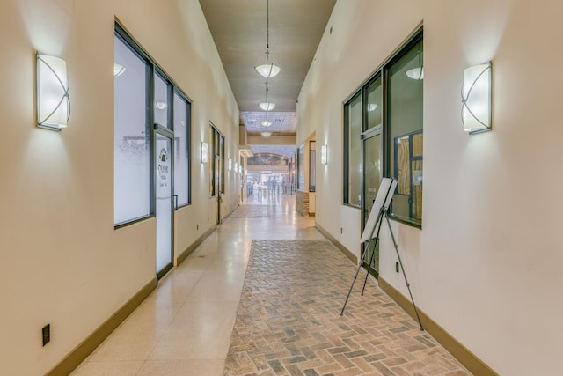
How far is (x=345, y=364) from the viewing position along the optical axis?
7.61 feet

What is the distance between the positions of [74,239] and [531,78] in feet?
10.4

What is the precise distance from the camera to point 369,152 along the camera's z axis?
4.68 meters

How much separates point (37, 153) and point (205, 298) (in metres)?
2.37

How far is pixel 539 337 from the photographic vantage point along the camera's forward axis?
1.70 meters

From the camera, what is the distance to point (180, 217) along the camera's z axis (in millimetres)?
5168

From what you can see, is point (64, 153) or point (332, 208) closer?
point (64, 153)

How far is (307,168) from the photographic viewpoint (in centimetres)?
1212

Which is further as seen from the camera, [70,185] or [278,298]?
[278,298]

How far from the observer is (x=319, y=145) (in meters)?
8.32

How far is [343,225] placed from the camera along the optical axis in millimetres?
5883

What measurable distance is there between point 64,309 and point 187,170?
3851mm

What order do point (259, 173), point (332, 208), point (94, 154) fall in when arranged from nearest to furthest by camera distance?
point (94, 154) → point (332, 208) → point (259, 173)

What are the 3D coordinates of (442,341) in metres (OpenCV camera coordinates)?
(1.36, 1.29, 2.58)

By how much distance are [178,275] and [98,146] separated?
2.51 metres

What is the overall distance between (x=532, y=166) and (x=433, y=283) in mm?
1404

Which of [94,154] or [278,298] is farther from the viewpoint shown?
[278,298]

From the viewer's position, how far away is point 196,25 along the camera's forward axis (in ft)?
19.8

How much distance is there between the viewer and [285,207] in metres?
15.7

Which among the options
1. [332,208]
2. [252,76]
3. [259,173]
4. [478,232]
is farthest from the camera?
[259,173]

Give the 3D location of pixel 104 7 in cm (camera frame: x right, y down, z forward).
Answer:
(-156, -158, 268)

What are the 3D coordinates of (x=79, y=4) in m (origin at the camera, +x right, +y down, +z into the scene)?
(-1.55, -1.41, 2.36)

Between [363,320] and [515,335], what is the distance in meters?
1.43
